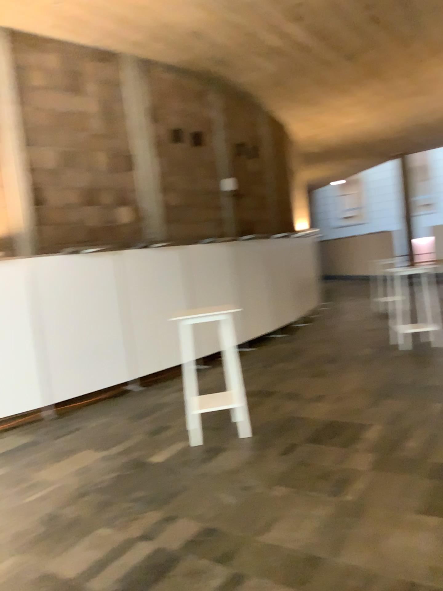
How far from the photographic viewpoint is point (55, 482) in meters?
3.88

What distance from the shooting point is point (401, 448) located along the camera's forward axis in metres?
3.76

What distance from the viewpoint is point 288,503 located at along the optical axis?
3.13m

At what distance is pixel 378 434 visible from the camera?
4055 millimetres

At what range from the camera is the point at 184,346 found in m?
4.23

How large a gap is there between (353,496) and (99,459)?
220cm

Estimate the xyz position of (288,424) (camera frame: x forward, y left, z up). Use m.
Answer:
(4.48, -0.62, -1.25)

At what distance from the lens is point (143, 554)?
2.78m

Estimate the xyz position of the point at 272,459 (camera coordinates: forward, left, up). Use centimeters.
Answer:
(381, -40, -133)

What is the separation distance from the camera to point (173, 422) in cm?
498

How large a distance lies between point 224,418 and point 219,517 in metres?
1.86

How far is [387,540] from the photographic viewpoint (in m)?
2.63

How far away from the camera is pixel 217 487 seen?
346 cm

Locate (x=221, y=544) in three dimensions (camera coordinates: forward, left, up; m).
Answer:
(2.77, -0.01, -1.45)
